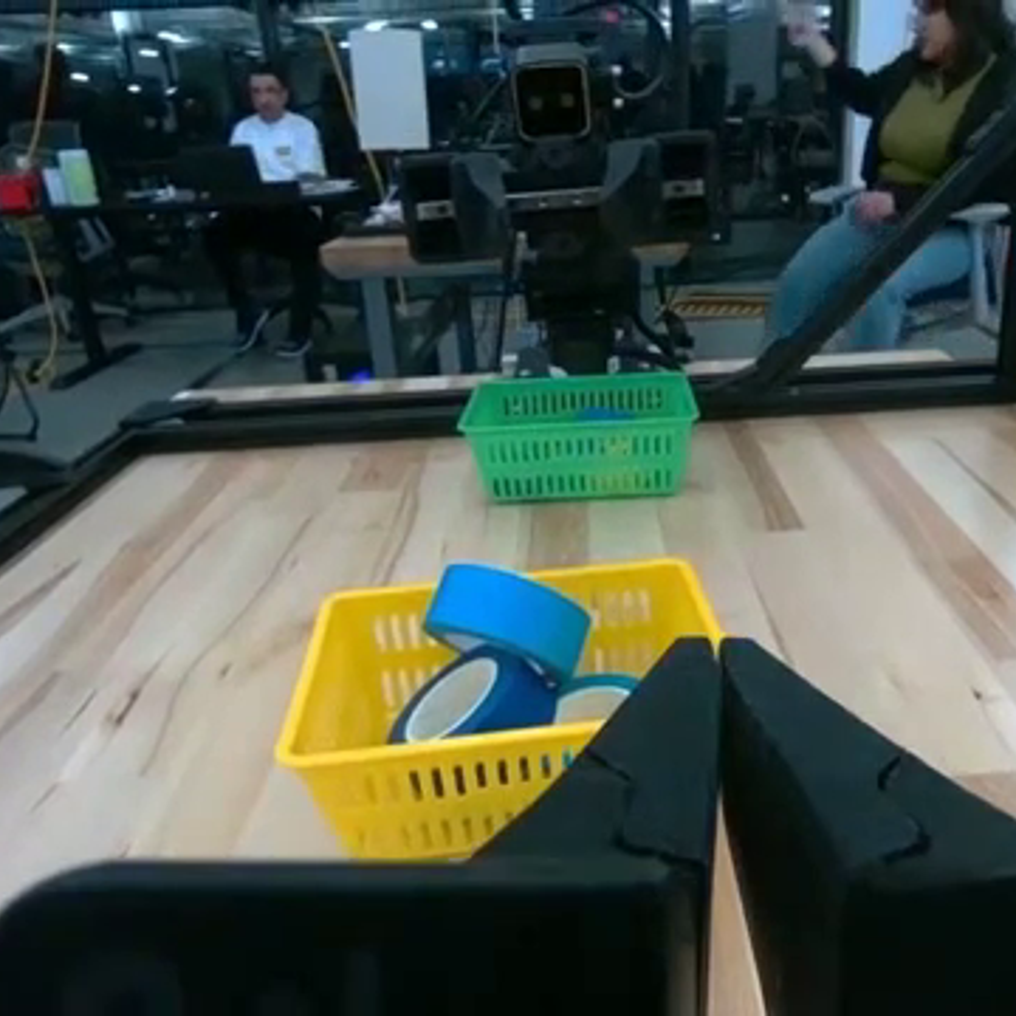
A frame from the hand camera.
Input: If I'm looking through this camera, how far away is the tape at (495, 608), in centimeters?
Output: 32.9cm
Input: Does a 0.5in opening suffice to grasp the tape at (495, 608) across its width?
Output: no
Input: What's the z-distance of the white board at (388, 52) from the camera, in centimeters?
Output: 201.0cm
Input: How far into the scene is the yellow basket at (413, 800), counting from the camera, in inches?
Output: 11.6in
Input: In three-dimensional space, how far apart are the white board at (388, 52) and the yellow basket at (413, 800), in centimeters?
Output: 210.4cm
